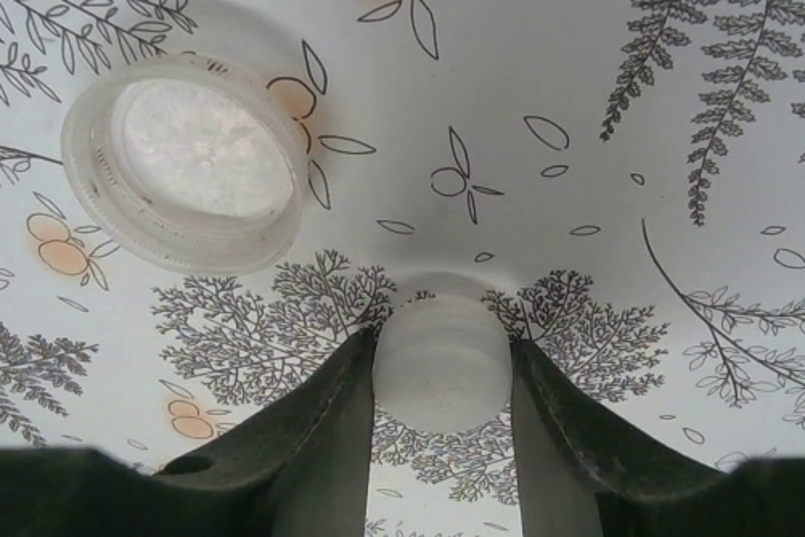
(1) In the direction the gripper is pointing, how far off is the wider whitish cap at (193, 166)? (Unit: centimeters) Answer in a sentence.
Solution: The gripper's remaining advance to be level with the wider whitish cap at (193, 166) is 1.1 cm.
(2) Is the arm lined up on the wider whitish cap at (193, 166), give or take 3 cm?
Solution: no
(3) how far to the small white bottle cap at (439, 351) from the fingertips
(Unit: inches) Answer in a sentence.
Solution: The gap between the jaw tips and the small white bottle cap at (439, 351) is about 0.6 in.
